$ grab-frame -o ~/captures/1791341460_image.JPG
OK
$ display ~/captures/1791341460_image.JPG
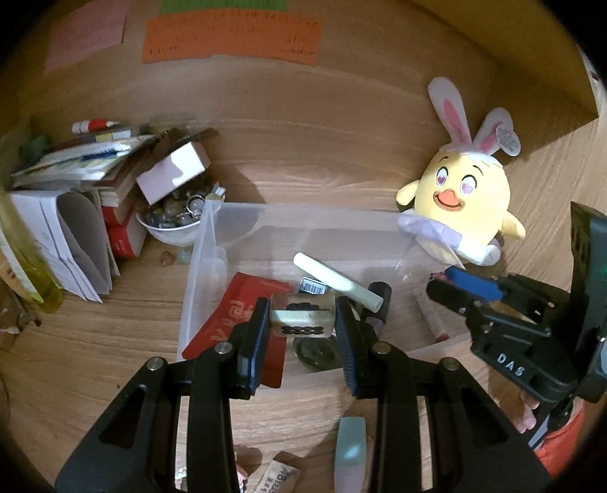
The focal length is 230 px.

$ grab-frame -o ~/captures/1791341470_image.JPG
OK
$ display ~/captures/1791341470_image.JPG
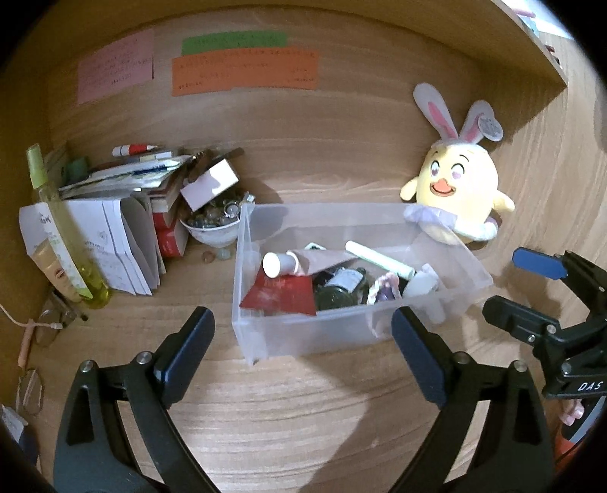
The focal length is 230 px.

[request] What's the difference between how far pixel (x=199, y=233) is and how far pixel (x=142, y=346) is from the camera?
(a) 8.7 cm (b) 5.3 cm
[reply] (a) 8.7 cm
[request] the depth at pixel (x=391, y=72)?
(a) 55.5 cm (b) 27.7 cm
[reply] (b) 27.7 cm
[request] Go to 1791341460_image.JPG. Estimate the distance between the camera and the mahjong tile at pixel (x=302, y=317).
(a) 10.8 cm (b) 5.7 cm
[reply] (a) 10.8 cm
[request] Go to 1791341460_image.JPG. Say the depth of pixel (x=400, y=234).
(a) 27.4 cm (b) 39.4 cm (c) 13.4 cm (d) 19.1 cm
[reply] (a) 27.4 cm
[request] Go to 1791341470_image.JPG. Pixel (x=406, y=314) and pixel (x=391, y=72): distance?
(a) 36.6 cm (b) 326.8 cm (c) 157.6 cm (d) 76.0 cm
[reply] (a) 36.6 cm
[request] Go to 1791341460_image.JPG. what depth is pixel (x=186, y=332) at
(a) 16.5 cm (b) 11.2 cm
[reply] (b) 11.2 cm
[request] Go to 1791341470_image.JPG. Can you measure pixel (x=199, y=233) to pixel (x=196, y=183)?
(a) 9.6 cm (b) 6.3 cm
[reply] (b) 6.3 cm
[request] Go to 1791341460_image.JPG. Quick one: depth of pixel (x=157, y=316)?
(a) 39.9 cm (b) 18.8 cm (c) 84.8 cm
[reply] (b) 18.8 cm
